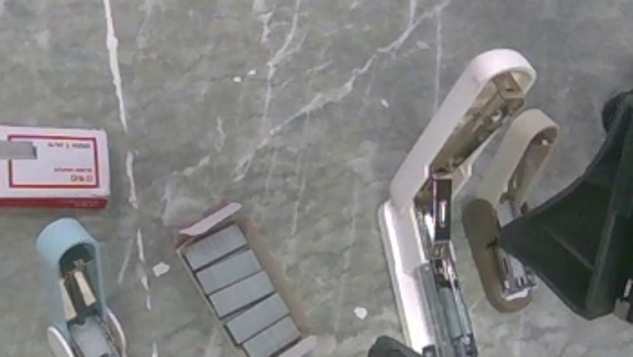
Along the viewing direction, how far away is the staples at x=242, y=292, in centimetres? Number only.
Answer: 39.4
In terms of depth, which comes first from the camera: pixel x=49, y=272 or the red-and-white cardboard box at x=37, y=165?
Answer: pixel x=49, y=272
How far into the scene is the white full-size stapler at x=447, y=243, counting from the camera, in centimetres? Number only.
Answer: 43.0
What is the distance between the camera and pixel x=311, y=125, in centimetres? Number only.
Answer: 45.7
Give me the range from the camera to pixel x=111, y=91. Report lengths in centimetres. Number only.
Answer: 40.8
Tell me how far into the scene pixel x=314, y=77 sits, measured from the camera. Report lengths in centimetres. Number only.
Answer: 47.1
